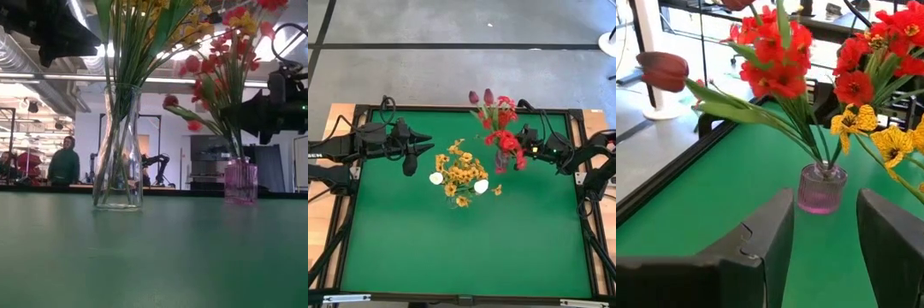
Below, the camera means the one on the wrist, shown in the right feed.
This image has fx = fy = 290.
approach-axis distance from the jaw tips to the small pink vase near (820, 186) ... 27.0 cm
